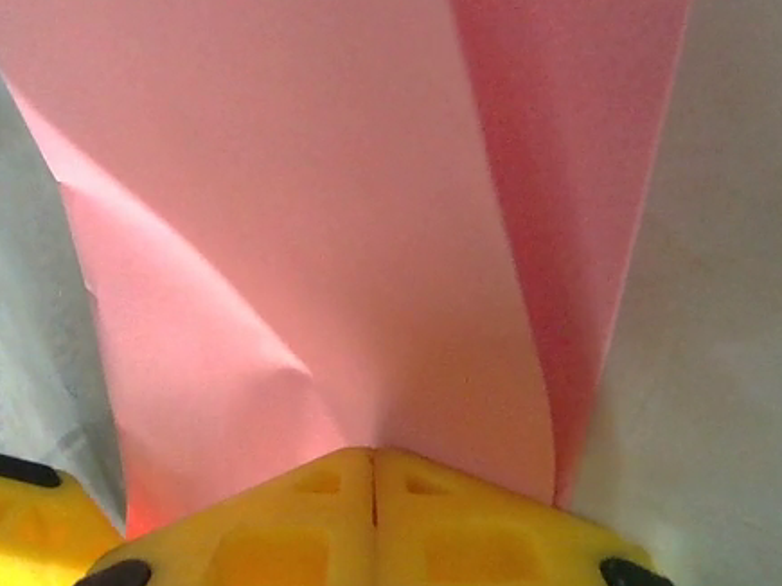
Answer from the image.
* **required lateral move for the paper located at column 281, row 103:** Left.
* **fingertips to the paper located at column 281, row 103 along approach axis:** 0.013 m.
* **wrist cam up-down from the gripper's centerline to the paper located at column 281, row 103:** Up: 0.048 m.
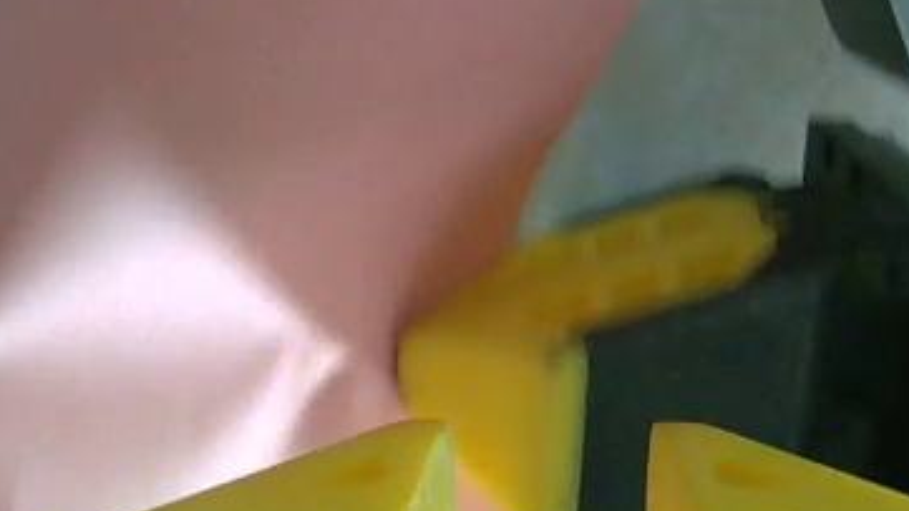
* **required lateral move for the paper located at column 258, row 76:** Left.
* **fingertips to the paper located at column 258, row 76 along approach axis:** 0.057 m.
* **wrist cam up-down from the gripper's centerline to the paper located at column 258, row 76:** Up: 0.015 m.
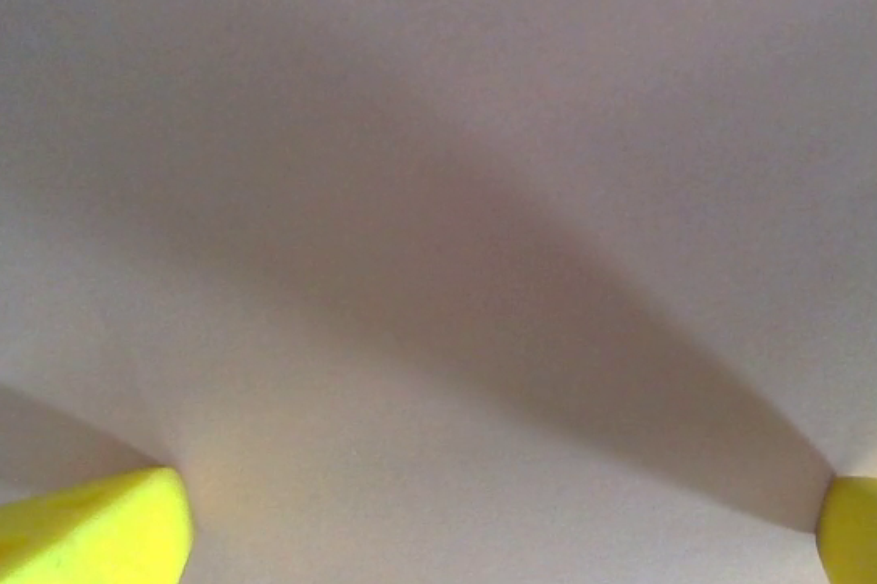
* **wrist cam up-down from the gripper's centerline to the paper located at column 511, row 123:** Up: 0.055 m.
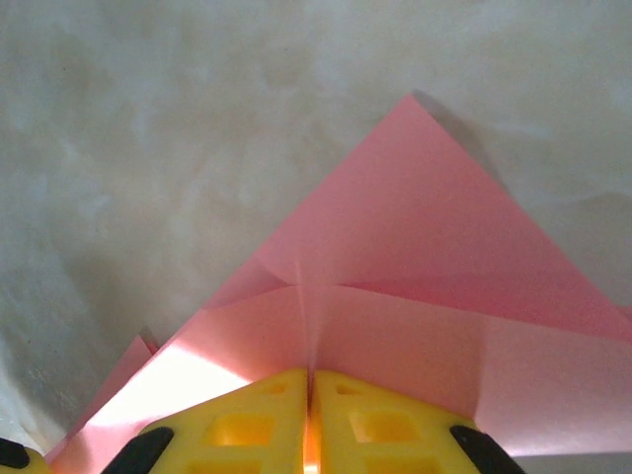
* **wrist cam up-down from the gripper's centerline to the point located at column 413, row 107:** Up: 0.063 m.
